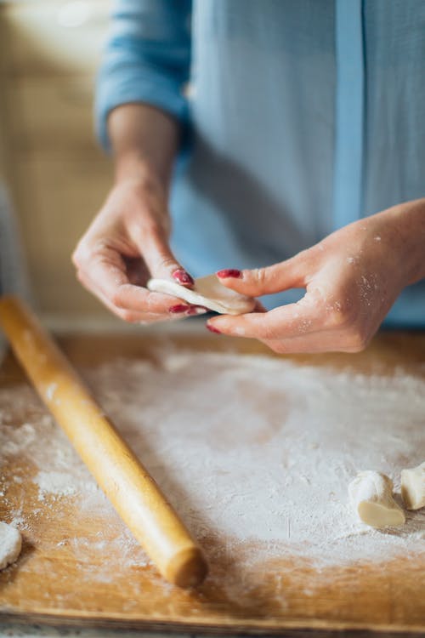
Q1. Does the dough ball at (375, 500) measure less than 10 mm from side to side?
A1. No

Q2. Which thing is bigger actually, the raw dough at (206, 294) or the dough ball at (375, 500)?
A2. The raw dough

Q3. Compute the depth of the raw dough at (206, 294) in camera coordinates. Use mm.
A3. 630 mm

